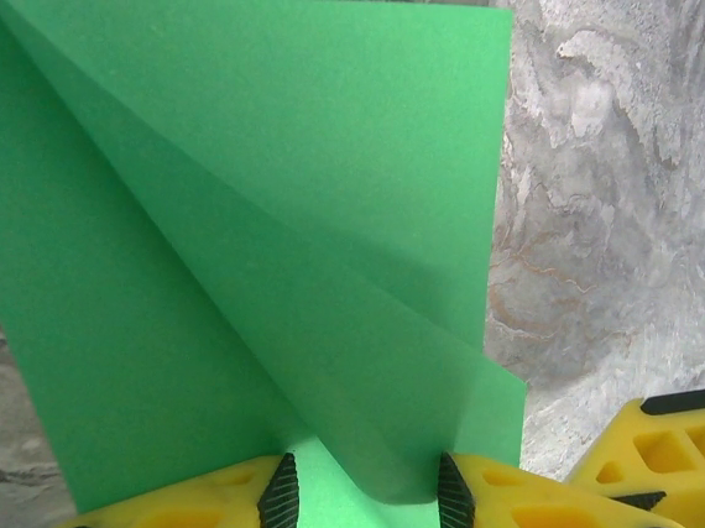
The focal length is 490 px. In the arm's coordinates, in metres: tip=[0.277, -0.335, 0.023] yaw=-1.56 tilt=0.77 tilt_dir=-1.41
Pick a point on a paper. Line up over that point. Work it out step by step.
Paper: at (269, 223)
Spot straight below the gripper: (335, 458)
Gap right in the picture ≈ -0.011 m
Gap up in the picture ≈ 0.050 m
Picture right, in the arm's axes = (cos(yaw), sin(yaw)) = (cos(-1.56), sin(-1.56)) = (0.011, -1.000)
Picture up, in the arm's axes = (-sin(yaw), cos(yaw)) = (1.000, 0.011)
Move = gap right × picture right + gap up × picture up = -0.011 × (0.011, -1.000) + 0.050 × (1.000, 0.011) = (0.050, 0.012) m
Goal = tip + move = (0.277, -0.335) + (0.050, 0.012) = (0.327, -0.323) m
Distance to move = √(0.050² + 0.012²) = 0.051 m
Already lined up (within 0.02 m)? 0.051 ≥ 0.02, so no
